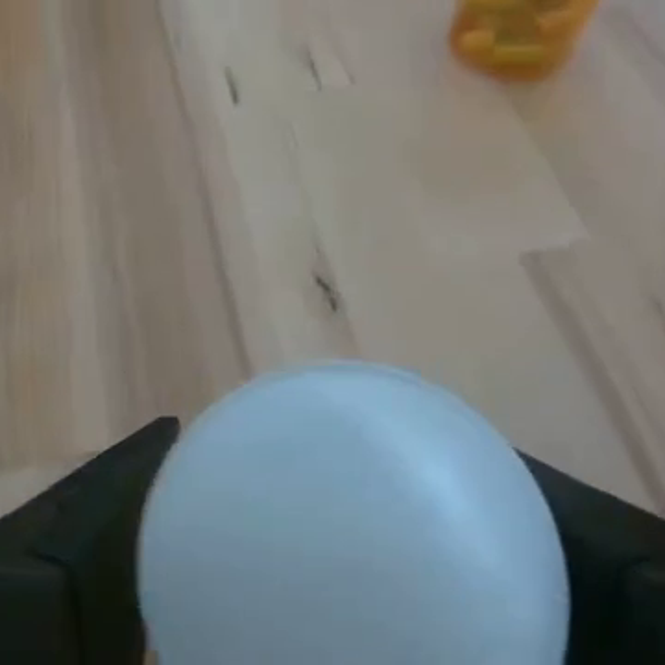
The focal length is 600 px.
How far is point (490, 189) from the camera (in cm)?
16.7
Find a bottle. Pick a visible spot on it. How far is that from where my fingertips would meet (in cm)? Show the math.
Where the fingertips would meet: at (304, 439), depth ≈ 10.9 cm
Bottle: at (512, 36), depth ≈ 17.6 cm
Forward = object depth - fingertip depth = 17.6 - 10.9 = 6.7 cm
Right of the fingertips ≈ 6.8 cm
Down from the fingertips ≈ -10.8 cm
Straight-line distance = sqrt(forward^2 + right^2 + down^2) = sqrt(6.7^2 + 6.8^2 + (-10.8)^2) = 14.4 cm
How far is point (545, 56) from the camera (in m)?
0.18
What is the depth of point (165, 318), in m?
0.15
